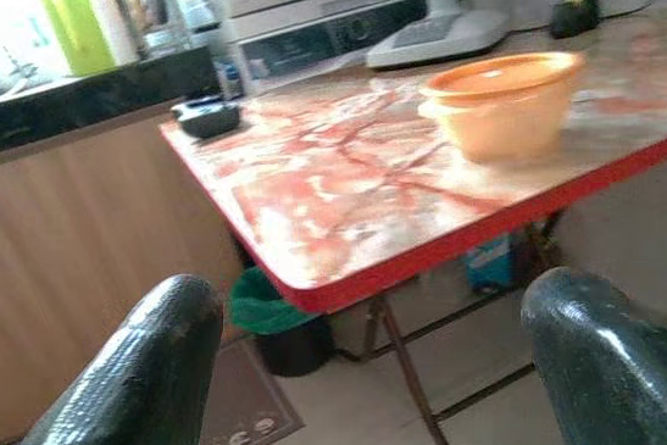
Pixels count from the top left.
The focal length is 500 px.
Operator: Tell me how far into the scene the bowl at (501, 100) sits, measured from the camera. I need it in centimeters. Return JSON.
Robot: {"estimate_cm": 35.2}
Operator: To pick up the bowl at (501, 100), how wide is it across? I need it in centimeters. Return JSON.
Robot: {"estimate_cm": 11.1}
